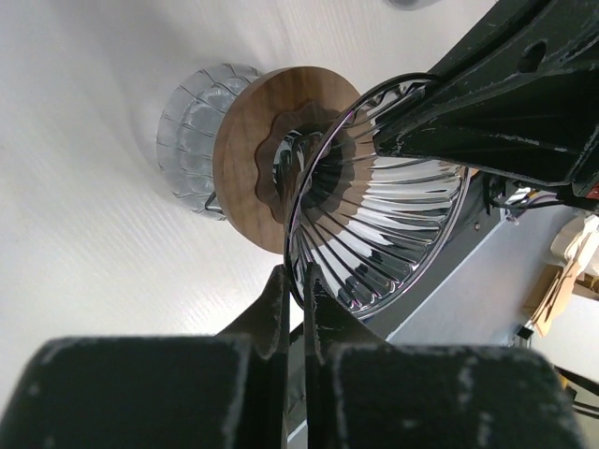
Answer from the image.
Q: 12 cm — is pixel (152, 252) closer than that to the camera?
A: No
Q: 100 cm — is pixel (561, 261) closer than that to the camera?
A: Yes
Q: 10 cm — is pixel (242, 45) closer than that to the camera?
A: No
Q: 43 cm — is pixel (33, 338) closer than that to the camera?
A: Yes
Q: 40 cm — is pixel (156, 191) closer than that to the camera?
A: Yes
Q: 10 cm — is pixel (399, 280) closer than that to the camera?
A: No
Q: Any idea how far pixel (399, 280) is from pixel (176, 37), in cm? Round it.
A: 20 cm
